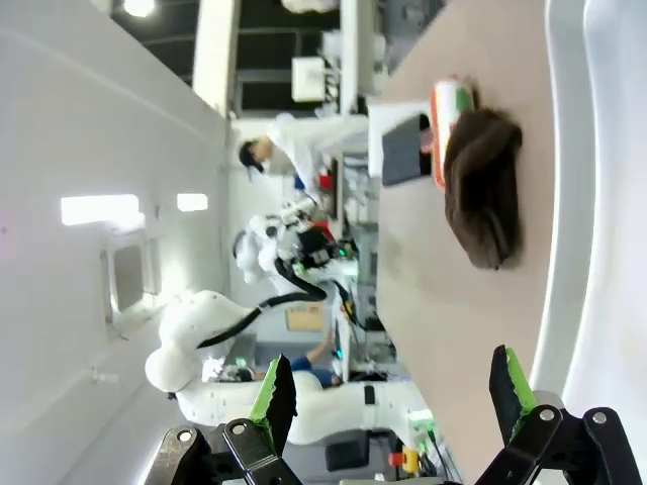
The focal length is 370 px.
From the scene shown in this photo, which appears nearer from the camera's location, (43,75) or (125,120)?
(43,75)

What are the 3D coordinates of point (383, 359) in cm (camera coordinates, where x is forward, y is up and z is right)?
(241.1, -71.8, 44.5)

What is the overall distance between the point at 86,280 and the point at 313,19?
228.43 inches

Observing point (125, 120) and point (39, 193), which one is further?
point (125, 120)

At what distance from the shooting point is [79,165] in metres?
2.08

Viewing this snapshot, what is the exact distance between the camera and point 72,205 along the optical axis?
2037 millimetres

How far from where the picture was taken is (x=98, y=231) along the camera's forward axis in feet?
7.81

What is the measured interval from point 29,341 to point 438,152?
2.17 metres

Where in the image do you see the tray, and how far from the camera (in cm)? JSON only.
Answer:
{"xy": [596, 152], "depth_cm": 18.2}

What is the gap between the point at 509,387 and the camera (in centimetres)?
10.0

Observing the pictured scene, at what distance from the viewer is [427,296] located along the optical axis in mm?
565

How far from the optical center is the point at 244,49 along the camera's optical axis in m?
5.61

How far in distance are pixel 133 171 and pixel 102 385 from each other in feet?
5.88

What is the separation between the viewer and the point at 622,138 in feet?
0.52

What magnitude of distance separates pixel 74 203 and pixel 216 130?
11.838 ft

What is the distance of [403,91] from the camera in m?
0.68

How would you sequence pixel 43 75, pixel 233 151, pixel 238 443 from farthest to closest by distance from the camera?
pixel 233 151 > pixel 43 75 > pixel 238 443

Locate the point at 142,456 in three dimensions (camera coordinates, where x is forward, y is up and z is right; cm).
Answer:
(265.0, -178.3, -154.8)
